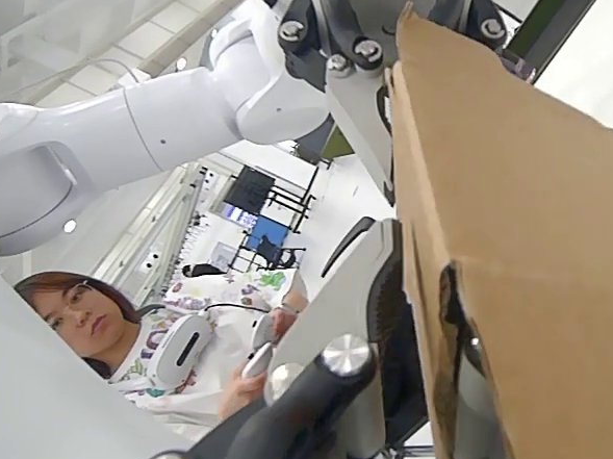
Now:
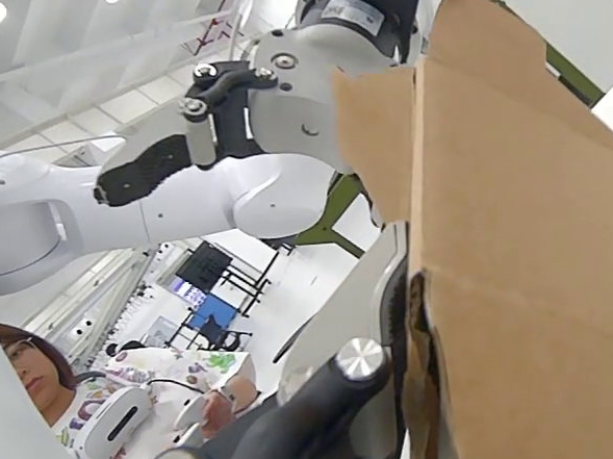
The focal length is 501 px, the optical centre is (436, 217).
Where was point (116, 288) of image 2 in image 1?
[173, 221]
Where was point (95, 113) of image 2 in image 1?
[115, 53]
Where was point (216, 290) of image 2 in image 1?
[266, 212]
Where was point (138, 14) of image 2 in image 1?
out of view
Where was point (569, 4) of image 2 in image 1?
out of view
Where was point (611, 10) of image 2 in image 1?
out of view
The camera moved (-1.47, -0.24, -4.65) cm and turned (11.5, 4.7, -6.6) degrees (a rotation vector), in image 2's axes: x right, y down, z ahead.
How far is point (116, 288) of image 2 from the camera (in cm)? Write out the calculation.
Match in image 1: (173, 221)
Lens distortion: too large to triangulate
Depth ≈ 560.6 cm
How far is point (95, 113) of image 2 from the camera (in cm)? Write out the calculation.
Match in image 1: (115, 53)
Lens distortion: too large to triangulate
Depth ≈ 599.5 cm
